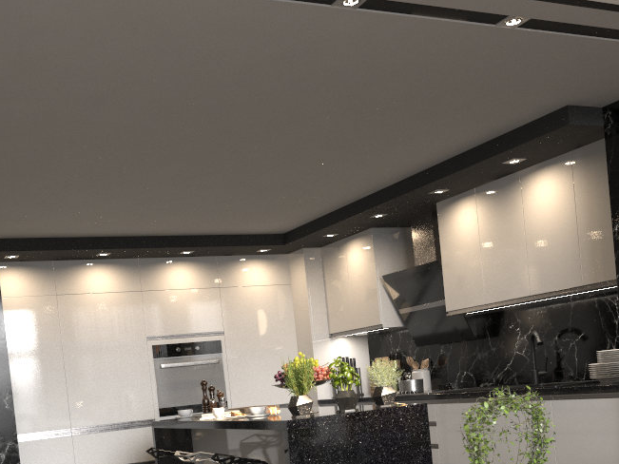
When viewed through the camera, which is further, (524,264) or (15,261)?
(15,261)

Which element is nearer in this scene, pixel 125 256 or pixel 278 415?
pixel 278 415

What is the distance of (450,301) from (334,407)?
1.38 metres

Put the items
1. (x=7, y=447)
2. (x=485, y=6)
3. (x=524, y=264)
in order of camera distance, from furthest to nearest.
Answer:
(x=7, y=447) → (x=524, y=264) → (x=485, y=6)

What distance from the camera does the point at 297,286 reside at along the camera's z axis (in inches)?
310

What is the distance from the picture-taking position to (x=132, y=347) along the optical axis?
710 cm

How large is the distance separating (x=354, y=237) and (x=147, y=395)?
88.4 inches

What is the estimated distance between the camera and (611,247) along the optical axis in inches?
195

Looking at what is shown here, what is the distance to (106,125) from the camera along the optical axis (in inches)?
161

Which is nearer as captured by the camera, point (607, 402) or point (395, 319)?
point (607, 402)

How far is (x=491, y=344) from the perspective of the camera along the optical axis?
642cm

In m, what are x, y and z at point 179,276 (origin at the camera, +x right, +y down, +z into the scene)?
(-1.16, 0.38, 7.44)

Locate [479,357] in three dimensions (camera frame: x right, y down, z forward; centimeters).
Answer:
(133, 97, 652)

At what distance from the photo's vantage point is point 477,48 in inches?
148

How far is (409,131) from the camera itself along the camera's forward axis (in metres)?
4.83

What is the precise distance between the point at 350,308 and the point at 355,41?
4.14 meters

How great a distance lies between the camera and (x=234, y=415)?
5.18 metres

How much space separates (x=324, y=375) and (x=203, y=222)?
214 cm

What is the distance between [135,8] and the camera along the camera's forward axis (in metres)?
2.98

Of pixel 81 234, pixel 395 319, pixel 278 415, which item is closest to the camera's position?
pixel 278 415

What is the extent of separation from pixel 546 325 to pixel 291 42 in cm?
334

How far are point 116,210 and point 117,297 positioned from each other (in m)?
1.47

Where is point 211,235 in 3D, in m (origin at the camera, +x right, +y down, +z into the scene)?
(-0.83, 0.03, 7.18)
